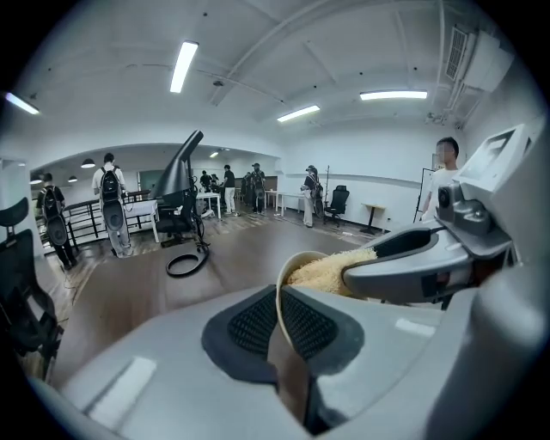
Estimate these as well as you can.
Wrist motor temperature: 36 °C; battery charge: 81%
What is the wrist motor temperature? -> The wrist motor temperature is 36 °C.
Has the surface at column 285, row 191 got more than 10 m of space between it and the camera? -> No
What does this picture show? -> A gripper with dark ridged fingers holds a pale, round-rimmed object with something tan in it above a brown table, in a white room with several people in the background.
depth of the beige bowl at column 296, row 259 -> 0.14 m
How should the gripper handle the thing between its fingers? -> Grip it gently and keep it steady.
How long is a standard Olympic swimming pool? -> A standard Olympic swimming pool is 50 metres long.
